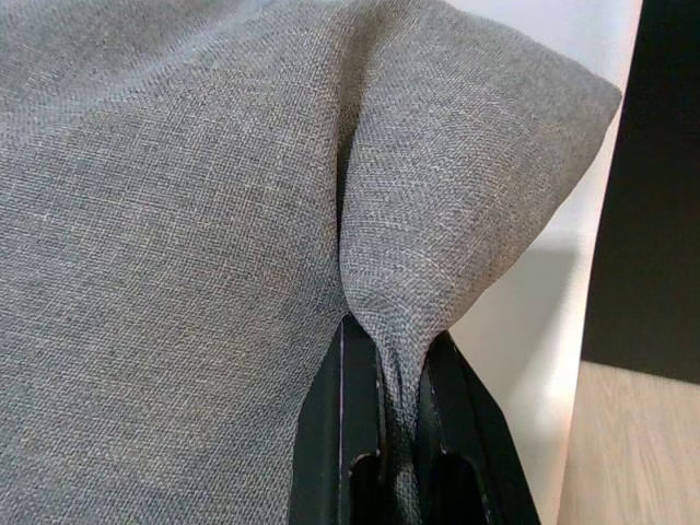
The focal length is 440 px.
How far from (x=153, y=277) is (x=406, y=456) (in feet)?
0.207

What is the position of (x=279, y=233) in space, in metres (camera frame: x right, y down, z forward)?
(-0.016, -0.006, 0.102)

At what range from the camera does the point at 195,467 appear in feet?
0.281

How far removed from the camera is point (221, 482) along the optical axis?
86mm

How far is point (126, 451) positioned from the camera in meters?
0.085

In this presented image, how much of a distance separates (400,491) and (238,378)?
4.0 cm

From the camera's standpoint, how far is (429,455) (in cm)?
7.0

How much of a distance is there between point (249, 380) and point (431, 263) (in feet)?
0.150

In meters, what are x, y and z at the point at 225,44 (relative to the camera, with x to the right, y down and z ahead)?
(-0.032, -0.055, 0.113)

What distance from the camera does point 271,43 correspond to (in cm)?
11.2

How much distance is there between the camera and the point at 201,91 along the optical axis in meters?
0.106

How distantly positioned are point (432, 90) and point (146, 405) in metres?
0.094

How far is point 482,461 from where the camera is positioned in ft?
0.212

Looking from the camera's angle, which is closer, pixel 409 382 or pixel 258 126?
pixel 409 382

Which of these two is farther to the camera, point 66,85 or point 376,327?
point 66,85

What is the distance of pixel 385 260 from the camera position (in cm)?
8.5

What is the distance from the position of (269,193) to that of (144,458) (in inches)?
2.37

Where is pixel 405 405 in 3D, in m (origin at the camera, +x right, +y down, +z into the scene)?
(0.010, 0.026, 0.077)

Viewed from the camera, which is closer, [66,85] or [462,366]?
[462,366]

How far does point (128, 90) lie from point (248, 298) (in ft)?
0.194

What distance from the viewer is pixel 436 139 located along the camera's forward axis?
0.097 metres
